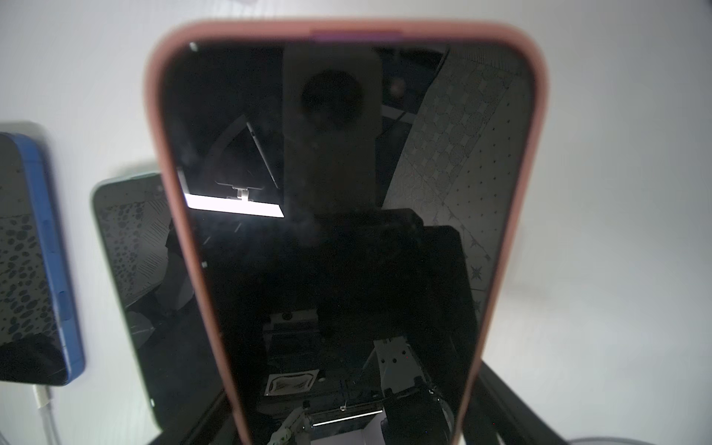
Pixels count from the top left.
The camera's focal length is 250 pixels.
**Question:** Identify the one closer to the camera: the spot at pixel (613, 173) or the spot at pixel (115, 172).
**Answer:** spot at pixel (613, 173)

**Question:** Would the green case located at (131, 250) be more than 7 cm from the camera in this shot? Yes or no?
**Answer:** yes

**Question:** Please determine how far apart the spot at pixel (613, 173) and the green case located at (131, 250) are. In cm, please. Just the number.
**Answer:** 25.7

**Question:** distance the spot at pixel (174, 404) and the spot at pixel (633, 313)
In cm, please. Just the number.
**Answer:** 26.3

**Question:** Tell me if the spot at pixel (633, 313) is beyond 6 cm from the camera. Yes or no?
**Answer:** yes

**Question:** Under 20 cm from the camera, the spot at pixel (643, 185)? Yes or no?
**Answer:** yes

